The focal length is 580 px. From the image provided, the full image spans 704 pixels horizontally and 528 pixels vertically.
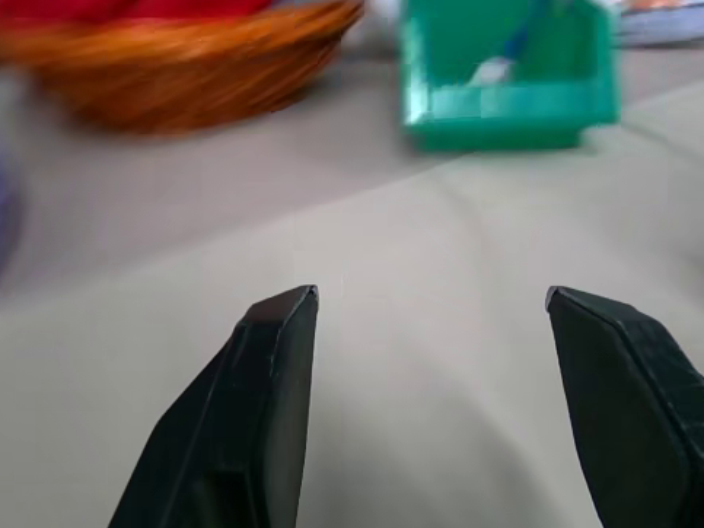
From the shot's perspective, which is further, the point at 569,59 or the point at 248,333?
the point at 569,59

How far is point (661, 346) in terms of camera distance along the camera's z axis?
71 millimetres

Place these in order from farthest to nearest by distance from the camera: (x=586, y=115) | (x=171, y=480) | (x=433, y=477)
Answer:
(x=586, y=115)
(x=433, y=477)
(x=171, y=480)

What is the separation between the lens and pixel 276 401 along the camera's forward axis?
69 millimetres

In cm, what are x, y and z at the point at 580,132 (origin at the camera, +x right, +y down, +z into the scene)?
(13.6, -7.9, 33.5)

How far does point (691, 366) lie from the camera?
0.07 meters

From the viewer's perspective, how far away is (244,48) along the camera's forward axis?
0.35 m

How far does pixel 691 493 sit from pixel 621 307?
0.03 meters

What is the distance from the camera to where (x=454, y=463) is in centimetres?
16.7

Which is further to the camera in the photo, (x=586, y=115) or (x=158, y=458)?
(x=586, y=115)

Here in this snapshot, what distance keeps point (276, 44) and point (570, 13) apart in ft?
0.61

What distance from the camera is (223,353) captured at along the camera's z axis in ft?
0.25

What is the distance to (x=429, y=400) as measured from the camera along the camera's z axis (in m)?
0.19

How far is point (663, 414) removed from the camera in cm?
6.3

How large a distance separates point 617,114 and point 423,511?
255 mm

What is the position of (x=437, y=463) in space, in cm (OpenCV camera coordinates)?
(2.5, 5.9, 16.8)

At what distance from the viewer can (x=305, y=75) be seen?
413 mm

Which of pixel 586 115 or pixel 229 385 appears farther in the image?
pixel 586 115

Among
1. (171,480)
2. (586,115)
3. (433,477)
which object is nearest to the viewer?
(171,480)

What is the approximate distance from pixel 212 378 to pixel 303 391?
21 millimetres

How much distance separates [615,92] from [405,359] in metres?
0.21

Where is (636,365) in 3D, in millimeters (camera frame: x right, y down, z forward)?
(36, 13, 69)
